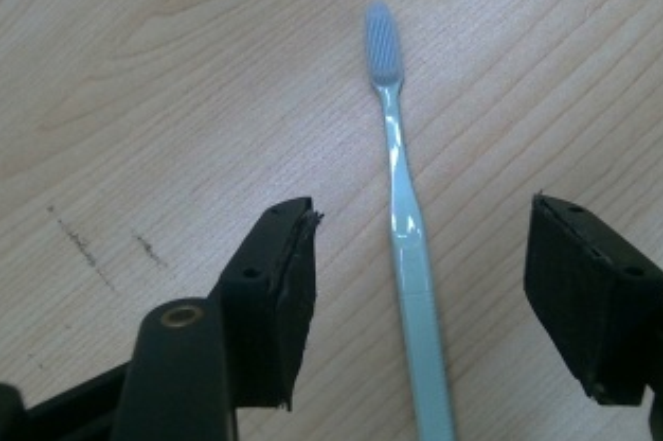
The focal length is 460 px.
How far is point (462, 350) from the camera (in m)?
0.169
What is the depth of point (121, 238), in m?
0.177
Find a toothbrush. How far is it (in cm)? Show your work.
Pixel: (382, 39)
Endpoints: (392, 234), (425, 229)
Span in the image = √((425 − 392)² + (234 − 229)²) = 33 px
Physical span ≈ 1.2 cm
Depth = focal length × physical span / span in the image = 460 × 1.2 / 33 = 16.7 cm
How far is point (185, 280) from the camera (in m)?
0.175
